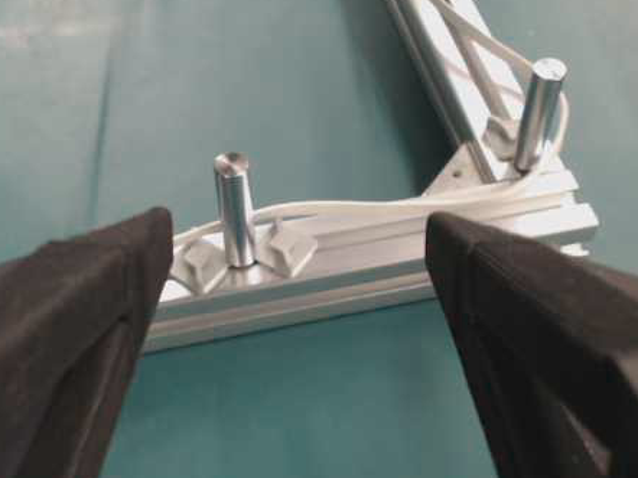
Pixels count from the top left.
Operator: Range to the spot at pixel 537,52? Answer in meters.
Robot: 0.474 m from the camera.
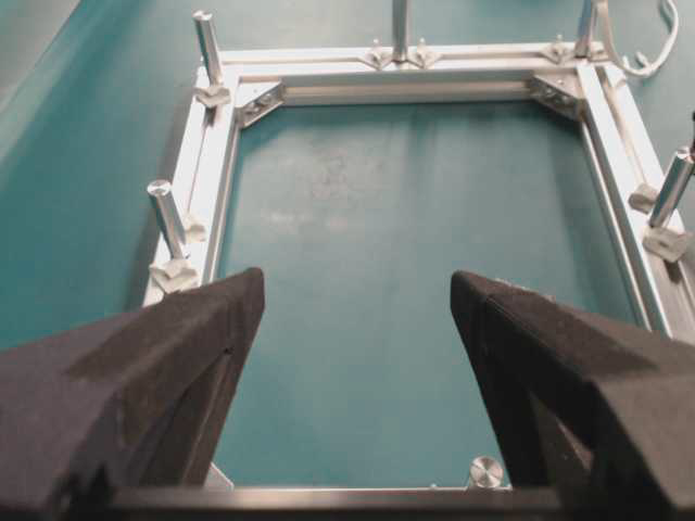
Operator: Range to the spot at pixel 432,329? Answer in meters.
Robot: 0.393 m from the camera.
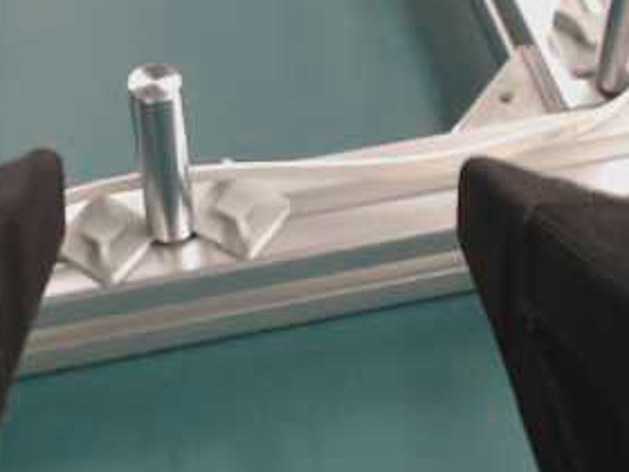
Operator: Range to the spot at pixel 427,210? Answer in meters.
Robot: 0.353 m from the camera.
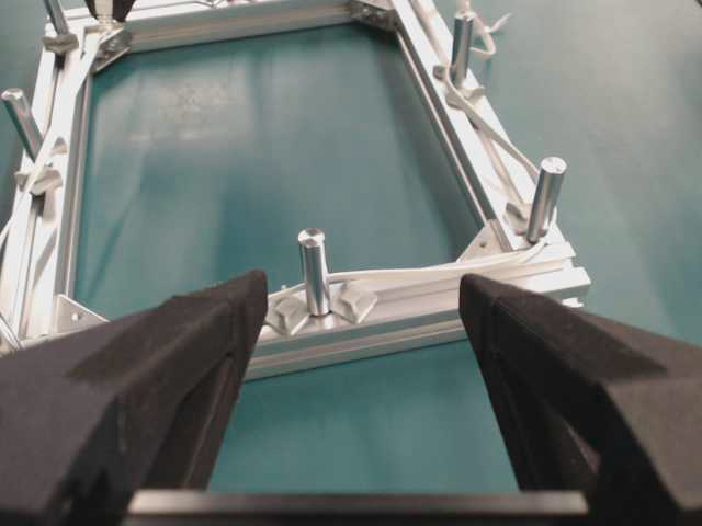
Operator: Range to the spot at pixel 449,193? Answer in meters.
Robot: 0.449 m from the camera.
